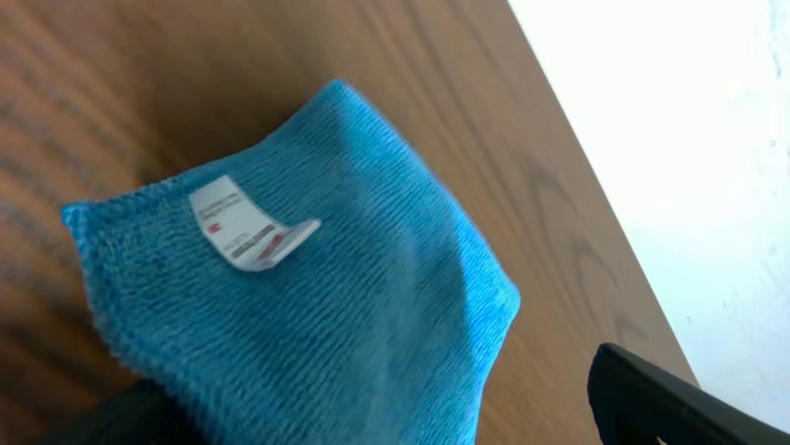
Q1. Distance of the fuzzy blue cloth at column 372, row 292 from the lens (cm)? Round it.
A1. Roughly 14 cm from the viewpoint.

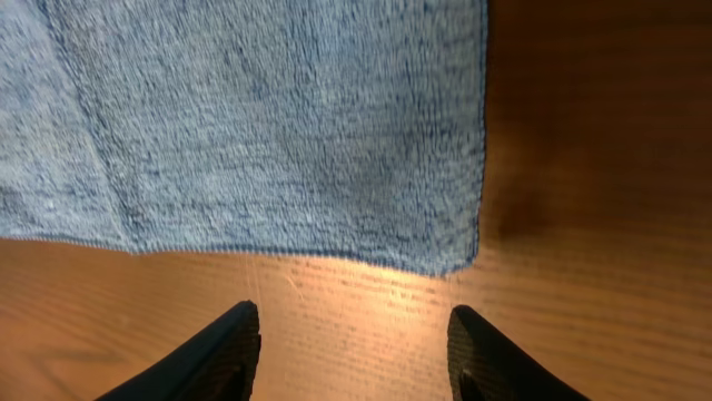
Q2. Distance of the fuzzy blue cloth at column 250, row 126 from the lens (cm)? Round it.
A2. Roughly 12 cm from the viewpoint.

